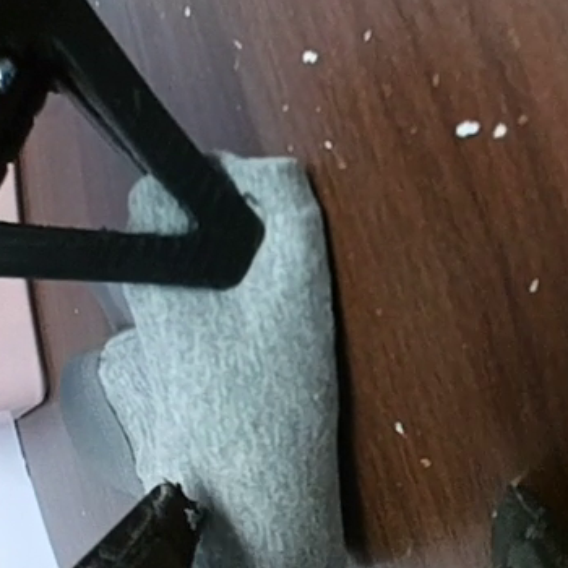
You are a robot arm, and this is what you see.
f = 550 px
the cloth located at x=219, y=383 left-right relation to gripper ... left
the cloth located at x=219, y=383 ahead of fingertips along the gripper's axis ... 2.4 centimeters
